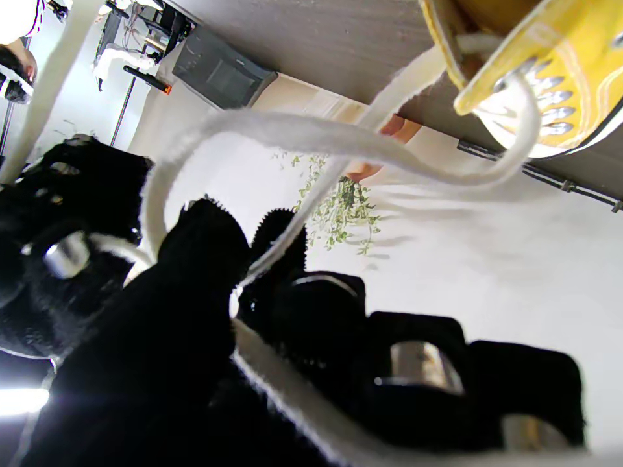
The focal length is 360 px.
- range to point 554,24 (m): 0.08
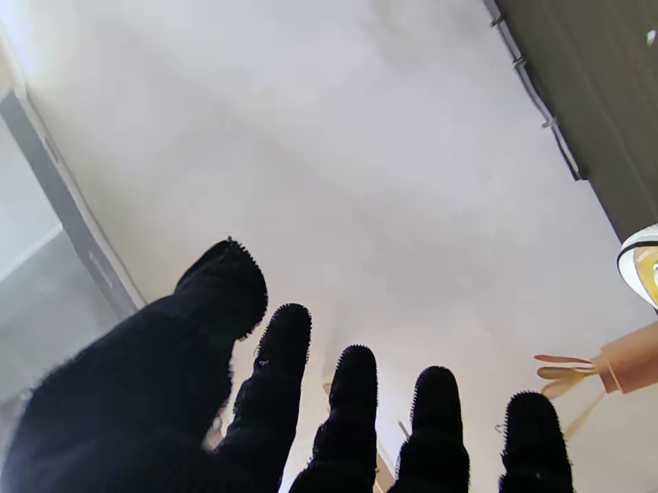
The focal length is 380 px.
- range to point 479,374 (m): 0.46
